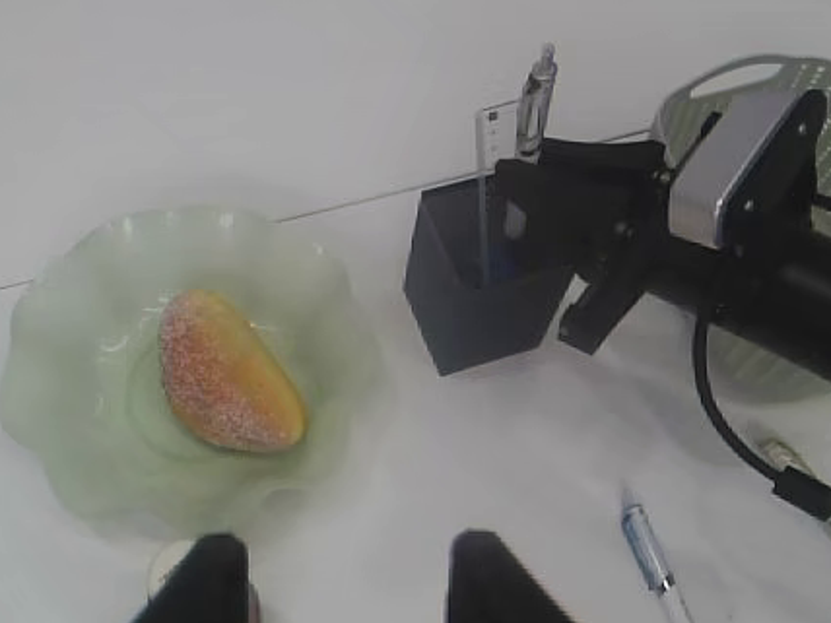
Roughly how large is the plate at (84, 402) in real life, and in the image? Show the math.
Physical span ≈ 21.0 cm
Edge pixels: (12, 339), (362, 397)
Apparent span = √((362 - 12)² + (397 - 339)²) = 355 px
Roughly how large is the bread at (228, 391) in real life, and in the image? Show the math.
Physical span ≈ 10.6 cm
Edge pixels: (167, 307), (271, 450)
Apparent span = √((271 - 167)² + (450 - 307)²) = 177 px
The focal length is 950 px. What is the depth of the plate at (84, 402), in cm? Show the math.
Distance from the camera = focal length × physical span / apparent span = 950 × 21.0 / 355 = 56.2 cm
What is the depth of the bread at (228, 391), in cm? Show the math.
Distance from the camera = focal length × physical span / apparent span = 950 × 10.6 / 177 = 56.9 cm
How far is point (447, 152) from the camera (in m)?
0.704
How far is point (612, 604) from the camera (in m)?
0.555
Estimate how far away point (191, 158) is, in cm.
69.7
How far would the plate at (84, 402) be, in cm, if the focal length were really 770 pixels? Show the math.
Distance from the camera = focal length × physical span / apparent span = 770 × 21.0 / 355 = 45.5 cm
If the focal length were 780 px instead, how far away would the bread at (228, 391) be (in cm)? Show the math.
Distance from the camera = focal length × physical span / apparent span = 780 × 10.6 / 177 = 46.7 cm
